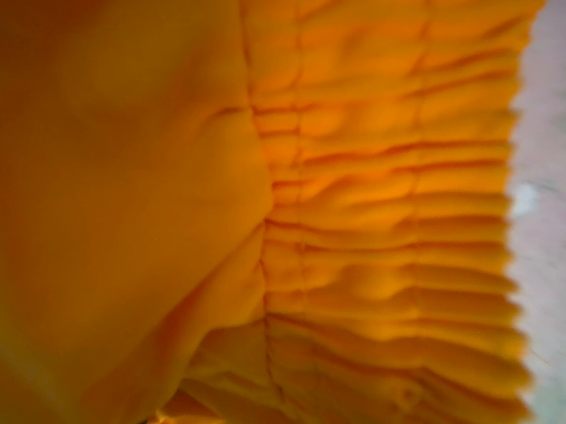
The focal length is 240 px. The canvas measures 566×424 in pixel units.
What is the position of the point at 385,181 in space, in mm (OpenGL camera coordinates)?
(32, 8, -78)

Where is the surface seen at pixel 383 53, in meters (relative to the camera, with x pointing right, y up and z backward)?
(0.028, 0.042, -0.074)

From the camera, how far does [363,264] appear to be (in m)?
0.09

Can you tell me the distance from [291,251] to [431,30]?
0.07 metres

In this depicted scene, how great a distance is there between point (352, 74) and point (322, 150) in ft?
0.07

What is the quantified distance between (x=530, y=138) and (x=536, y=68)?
0.02m

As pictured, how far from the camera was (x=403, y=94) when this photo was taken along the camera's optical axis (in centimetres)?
7.5

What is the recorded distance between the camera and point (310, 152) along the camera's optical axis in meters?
0.08

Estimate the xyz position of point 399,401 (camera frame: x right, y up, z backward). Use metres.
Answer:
(0.038, -0.058, -0.077)

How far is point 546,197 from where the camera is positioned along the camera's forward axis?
0.09m

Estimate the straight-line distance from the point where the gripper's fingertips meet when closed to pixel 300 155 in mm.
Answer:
76

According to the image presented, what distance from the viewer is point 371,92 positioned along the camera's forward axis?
0.07 meters

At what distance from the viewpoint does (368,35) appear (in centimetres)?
7.2

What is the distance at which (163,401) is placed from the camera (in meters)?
0.08

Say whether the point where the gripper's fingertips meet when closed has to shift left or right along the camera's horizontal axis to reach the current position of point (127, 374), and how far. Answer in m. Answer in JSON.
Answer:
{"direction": "left", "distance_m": 0.045}

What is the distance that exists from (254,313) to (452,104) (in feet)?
0.31

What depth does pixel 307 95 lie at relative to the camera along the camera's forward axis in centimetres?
7.5

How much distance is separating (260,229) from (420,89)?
64 millimetres

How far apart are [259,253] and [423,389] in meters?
0.08

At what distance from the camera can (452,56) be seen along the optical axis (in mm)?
75

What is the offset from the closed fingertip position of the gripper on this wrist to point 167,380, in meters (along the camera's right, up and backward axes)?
(-0.034, 0.001, 0.010)
